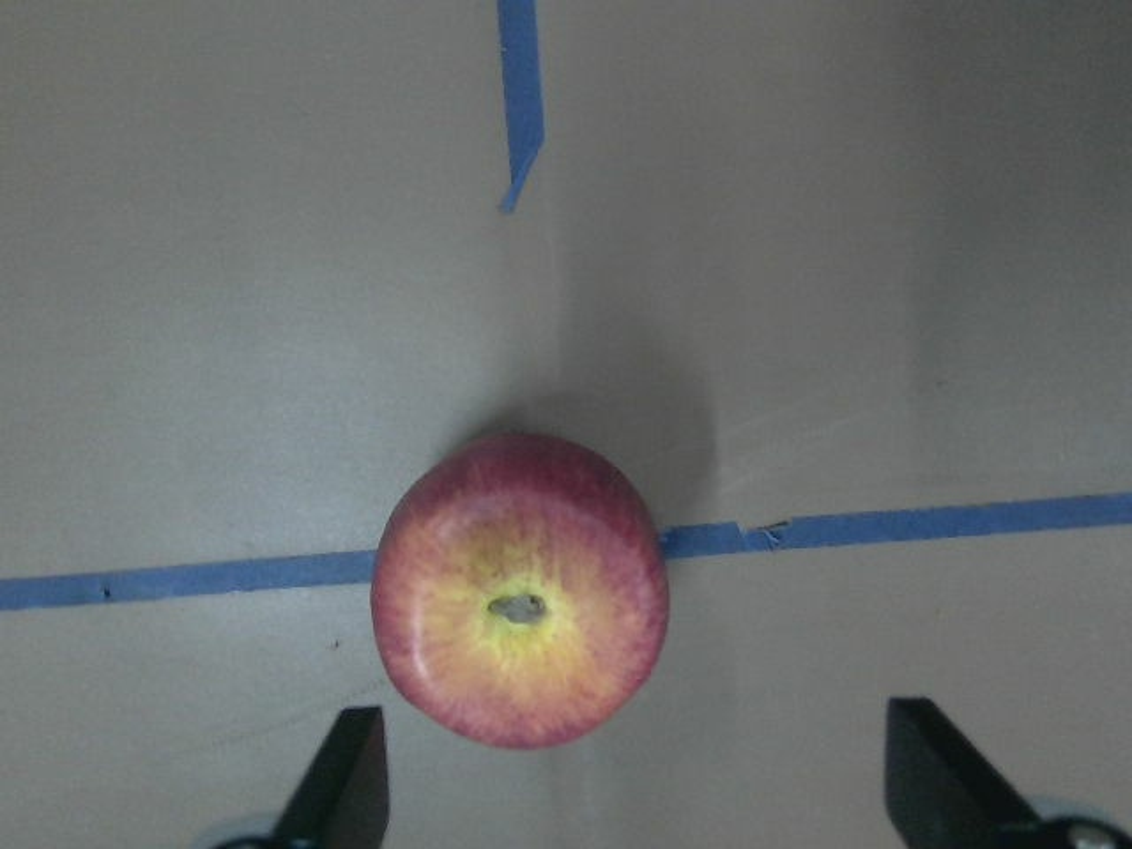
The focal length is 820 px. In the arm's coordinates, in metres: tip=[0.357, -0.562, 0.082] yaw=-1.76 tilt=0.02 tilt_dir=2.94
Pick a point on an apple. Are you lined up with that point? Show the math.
Apple: at (522, 591)
Spot straight below the gripper: (622, 667)
Error right in the picture ≈ -0.022 m
Error up in the picture ≈ 0.018 m
Picture right, in the arm's axes = (cos(yaw), sin(yaw)) = (cos(-1.76), sin(-1.76)) = (-0.188, -0.982)
Picture up, in the arm's axes = (-sin(yaw), cos(yaw)) = (0.982, -0.188)
Move = error right * picture right + error up * picture up = -0.022 * (-0.188, -0.982) + 0.018 * (0.982, -0.188) = (0.022, 0.018) m
Target = tip + move = (0.357, -0.562) + (0.022, 0.018) = (0.379, -0.544) m
Distance to move = sqrt(0.022^2 + 0.018^2) = 0.028 m
Lined up (within 0.02 m)? 0.028 >= 0.02, so no
